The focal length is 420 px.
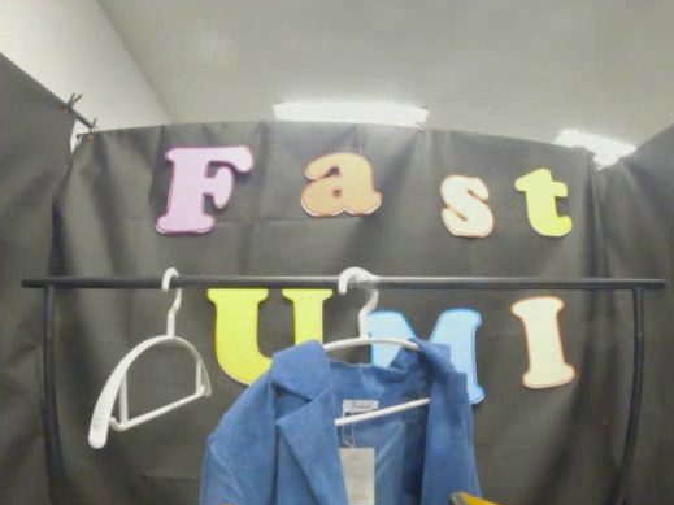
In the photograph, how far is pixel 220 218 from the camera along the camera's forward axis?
4.267 feet

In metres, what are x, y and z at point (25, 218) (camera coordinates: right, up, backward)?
(-1.007, 0.158, -1.067)

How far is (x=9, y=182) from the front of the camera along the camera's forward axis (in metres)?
1.012

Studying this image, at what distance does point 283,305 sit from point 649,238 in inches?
44.46

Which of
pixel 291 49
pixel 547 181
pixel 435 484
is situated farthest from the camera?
pixel 291 49

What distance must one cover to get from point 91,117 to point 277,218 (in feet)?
3.675

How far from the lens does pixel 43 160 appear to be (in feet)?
3.936

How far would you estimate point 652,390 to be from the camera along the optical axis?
0.806m

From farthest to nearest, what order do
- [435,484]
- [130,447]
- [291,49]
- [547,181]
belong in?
[291,49]
[547,181]
[130,447]
[435,484]

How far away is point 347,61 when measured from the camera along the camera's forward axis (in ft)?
8.381

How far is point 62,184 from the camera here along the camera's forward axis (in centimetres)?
127.5

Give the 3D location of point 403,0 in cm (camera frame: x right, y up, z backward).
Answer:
(36.7, 166.3, -195.4)

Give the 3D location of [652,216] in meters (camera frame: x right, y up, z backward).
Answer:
(0.965, 0.159, -1.004)

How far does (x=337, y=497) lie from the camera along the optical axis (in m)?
0.349

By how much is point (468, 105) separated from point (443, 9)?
966mm

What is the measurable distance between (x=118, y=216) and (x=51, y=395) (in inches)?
34.99

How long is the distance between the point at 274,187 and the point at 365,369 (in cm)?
97.0

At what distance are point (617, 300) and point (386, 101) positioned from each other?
7.983ft

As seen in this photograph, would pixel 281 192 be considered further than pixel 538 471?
Yes

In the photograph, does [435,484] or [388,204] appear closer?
[435,484]

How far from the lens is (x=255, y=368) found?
107.0 cm

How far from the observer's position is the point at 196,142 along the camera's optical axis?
1.418 m

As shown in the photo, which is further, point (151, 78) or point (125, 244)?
point (151, 78)
